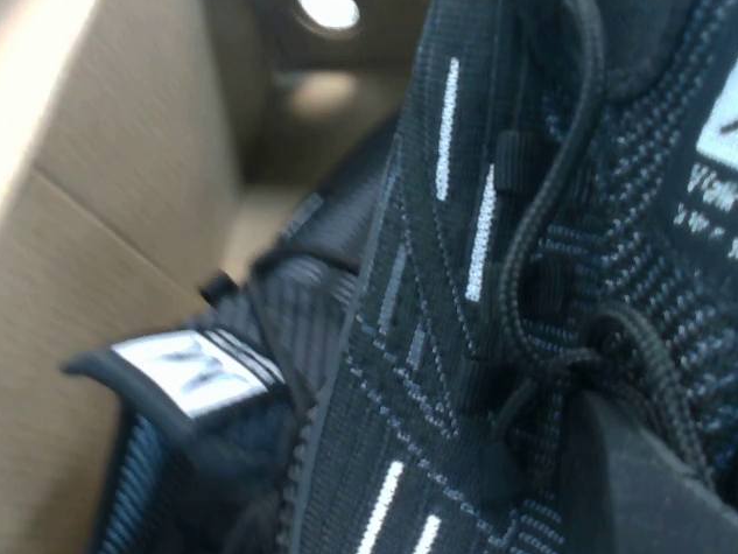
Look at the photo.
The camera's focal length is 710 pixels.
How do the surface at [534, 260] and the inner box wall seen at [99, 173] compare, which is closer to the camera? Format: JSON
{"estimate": "surface at [534, 260]"}
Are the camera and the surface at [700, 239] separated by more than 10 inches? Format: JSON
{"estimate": false}
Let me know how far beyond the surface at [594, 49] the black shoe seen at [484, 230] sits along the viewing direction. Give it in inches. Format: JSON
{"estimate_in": 0.8}
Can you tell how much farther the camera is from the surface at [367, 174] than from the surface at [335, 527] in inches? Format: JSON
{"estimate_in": 4.7}
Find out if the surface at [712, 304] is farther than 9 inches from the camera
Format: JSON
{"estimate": false}
